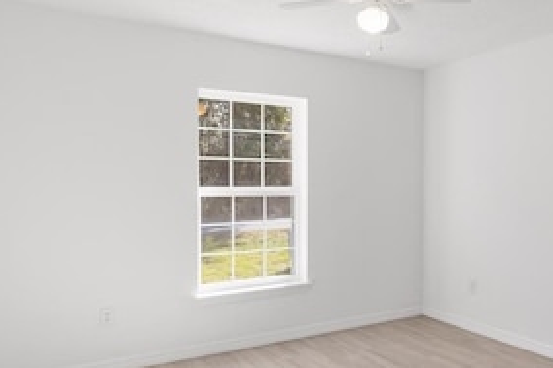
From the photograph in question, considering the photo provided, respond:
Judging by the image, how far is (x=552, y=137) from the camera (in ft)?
11.6

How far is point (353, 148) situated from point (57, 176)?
235 centimetres

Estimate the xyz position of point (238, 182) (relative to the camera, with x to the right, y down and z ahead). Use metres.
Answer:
(-0.27, -0.01, 4.47)

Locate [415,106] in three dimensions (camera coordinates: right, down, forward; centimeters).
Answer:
(145, -80, 495)

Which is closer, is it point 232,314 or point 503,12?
point 503,12

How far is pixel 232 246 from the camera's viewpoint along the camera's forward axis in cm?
444

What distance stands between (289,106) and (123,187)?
156 cm

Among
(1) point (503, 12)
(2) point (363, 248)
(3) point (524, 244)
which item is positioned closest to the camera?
(1) point (503, 12)

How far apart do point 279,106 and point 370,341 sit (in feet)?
7.32

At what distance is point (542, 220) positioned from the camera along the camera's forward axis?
11.9 ft

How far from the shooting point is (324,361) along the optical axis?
380 cm

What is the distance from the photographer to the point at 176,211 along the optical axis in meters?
4.10

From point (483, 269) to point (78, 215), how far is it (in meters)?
3.24

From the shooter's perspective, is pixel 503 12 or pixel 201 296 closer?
pixel 503 12

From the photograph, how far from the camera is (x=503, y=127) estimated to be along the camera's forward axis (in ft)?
13.2

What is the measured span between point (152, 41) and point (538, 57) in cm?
297

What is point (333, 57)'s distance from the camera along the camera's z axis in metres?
4.60

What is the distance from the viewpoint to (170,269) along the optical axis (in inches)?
160

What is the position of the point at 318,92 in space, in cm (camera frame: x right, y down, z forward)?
(41, -82, 454)

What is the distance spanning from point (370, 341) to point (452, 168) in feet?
5.93

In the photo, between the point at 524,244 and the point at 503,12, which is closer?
the point at 503,12

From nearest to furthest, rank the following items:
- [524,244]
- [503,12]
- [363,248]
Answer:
[503,12] → [524,244] → [363,248]

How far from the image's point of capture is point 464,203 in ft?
14.6
